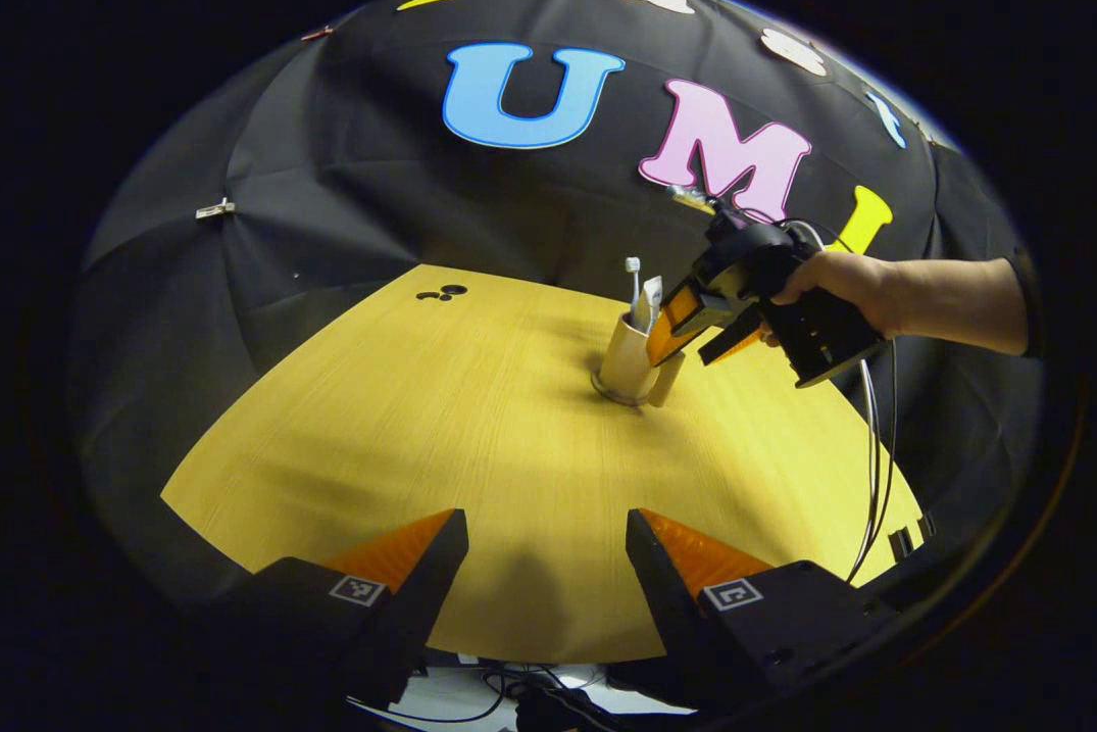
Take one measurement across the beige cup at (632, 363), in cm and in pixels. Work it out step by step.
Real size ~ 9.5 cm
Edges: (607, 351), (673, 382)
Apparent size = sqrt((673 - 607)**2 + (382 - 351)**2) = 73 px
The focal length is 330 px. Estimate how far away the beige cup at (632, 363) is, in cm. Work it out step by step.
Distance from the camera = focal length * real size / apparent size = 330 * 9.5 / 73 = 42.9 cm
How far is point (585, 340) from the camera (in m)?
0.56
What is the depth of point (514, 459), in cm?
31.2
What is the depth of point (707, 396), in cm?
48.4
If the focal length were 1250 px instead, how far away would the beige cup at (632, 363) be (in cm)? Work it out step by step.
Distance from the camera = focal length * real size / apparent size = 1250 * 9.5 / 73 = 162.7 cm
